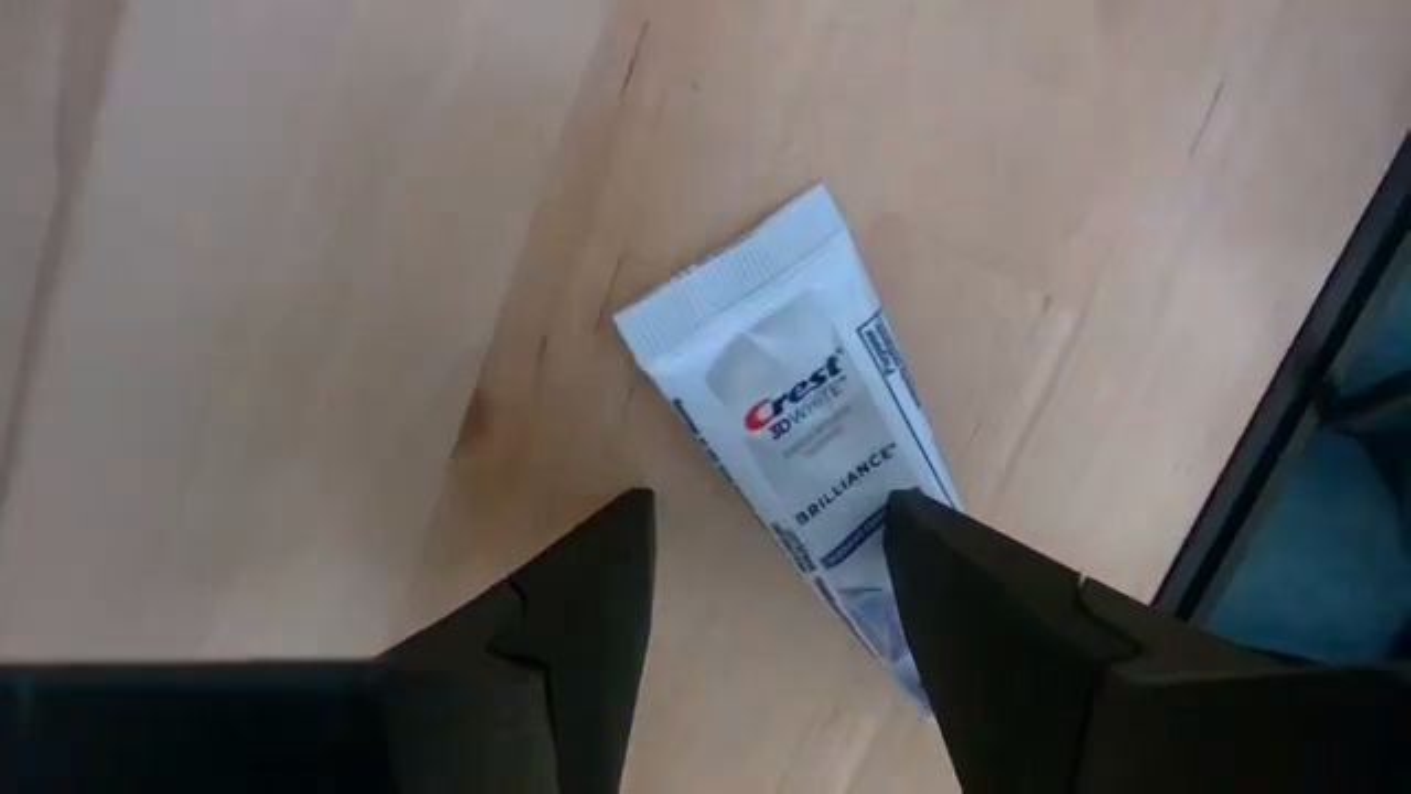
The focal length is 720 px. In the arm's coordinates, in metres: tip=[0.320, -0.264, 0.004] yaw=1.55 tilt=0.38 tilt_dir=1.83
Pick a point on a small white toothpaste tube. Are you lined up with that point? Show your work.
Small white toothpaste tube: at (799, 433)
Where the gripper would land: (777, 528)
Gap right in the image ≈ 0.002 m
Gap up in the image ≈ 0.015 m
Image right, in the arm's axes = (cos(yaw), sin(yaw)) = (cos(1.55), sin(1.55)) = (0.021, 1.000)
Image up, in the arm's axes = (-sin(yaw), cos(yaw)) = (-1.000, 0.021)
Move = gap right * image right + gap up * image up = 0.002 * (0.021, 1.000) + 0.015 * (-1.000, 0.021) = (-0.015, 0.002) m
Target = tip + move = (0.320, -0.264) + (-0.015, 0.002) = (0.305, -0.262) m
Length of the move = sqrt((-0.015)^2 + 0.002^2) = 0.015 m
Lined up (within 0.02 m)? 0.015 < 0.02, so yes
